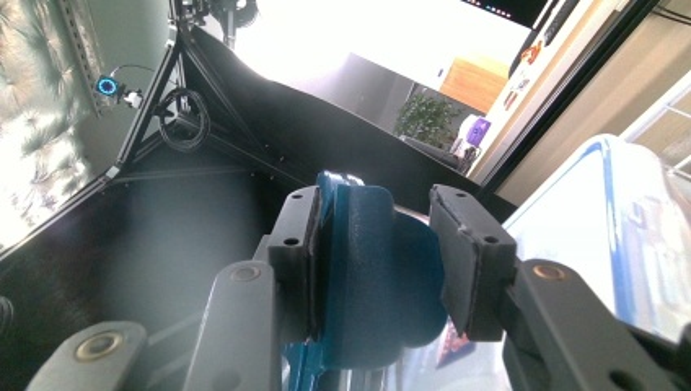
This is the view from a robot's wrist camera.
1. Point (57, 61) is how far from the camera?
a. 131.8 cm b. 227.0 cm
b
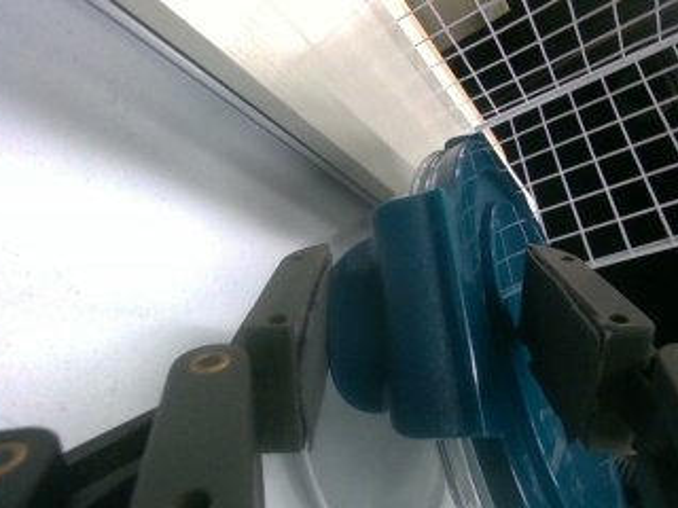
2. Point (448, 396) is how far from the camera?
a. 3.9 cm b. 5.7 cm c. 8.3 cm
c
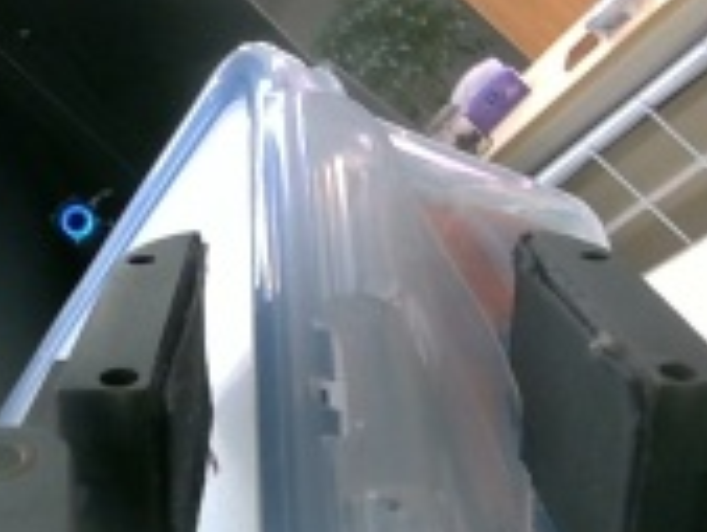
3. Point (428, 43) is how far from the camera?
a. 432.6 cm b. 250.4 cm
a
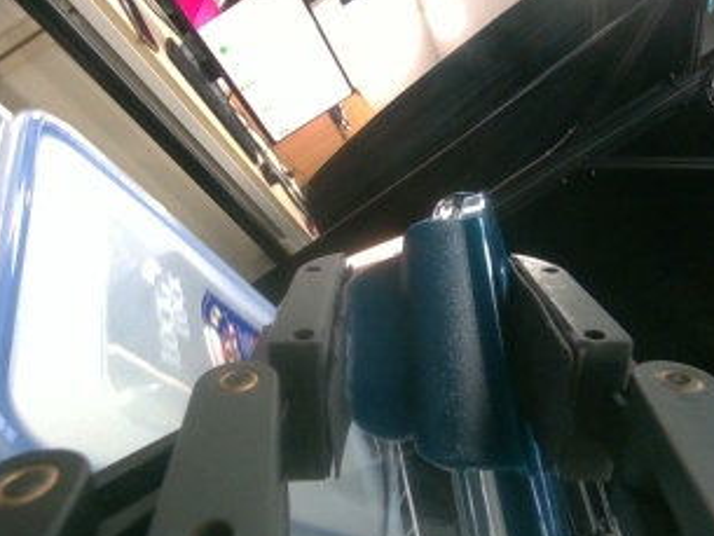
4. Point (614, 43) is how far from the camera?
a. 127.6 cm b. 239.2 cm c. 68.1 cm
a
